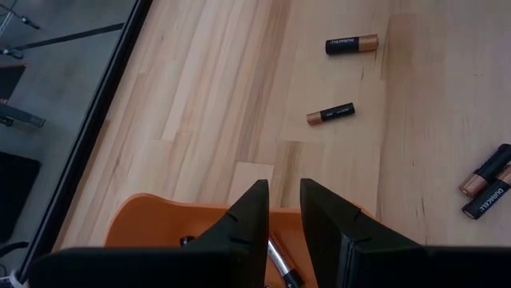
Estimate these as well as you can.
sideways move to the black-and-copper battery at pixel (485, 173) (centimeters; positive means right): 14.6
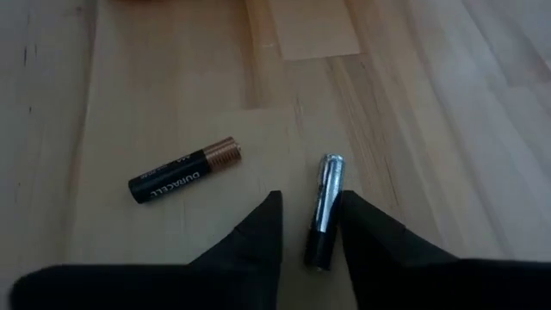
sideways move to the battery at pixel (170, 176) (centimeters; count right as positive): -4.8
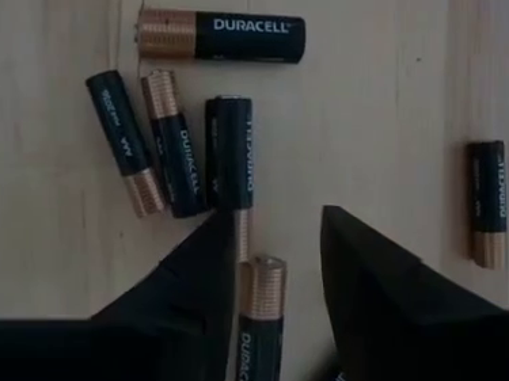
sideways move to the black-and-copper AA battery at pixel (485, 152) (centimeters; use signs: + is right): 7.6
